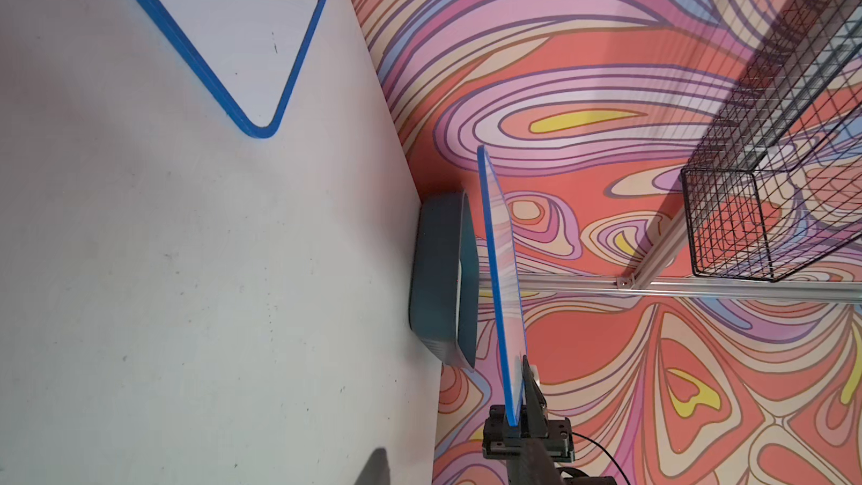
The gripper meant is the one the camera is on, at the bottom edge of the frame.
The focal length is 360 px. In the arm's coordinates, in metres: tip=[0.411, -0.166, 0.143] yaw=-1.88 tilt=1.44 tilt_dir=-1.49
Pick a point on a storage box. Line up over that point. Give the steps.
Storage box: pixel (435, 284)
Going straight down, the gripper lands at: (45, 433)
Error right in the picture ≈ 0.414 m
Error up in the picture ≈ -0.007 m (measured in the arm's xy plane; from this camera angle, the point appears above the landing spot)
Picture right, in the arm's axes = (cos(yaw), sin(yaw)) = (cos(-1.88), sin(-1.88)) = (-0.304, -0.953)
Picture up, in the arm's axes = (-sin(yaw), cos(yaw)) = (0.953, -0.304)
Move = error right × picture right + error up × picture up = 0.414 × (-0.304, -0.953) + (-0.007) × (0.953, -0.304) = (-0.133, -0.392) m
New position = tip + move = (0.411, -0.166) + (-0.133, -0.392) = (0.278, -0.558) m
Distance to move = √((-0.133)² + (-0.392)²) = 0.414 m
Lined up to begin with (within 0.02 m)? 0.414 ≥ 0.02, so no
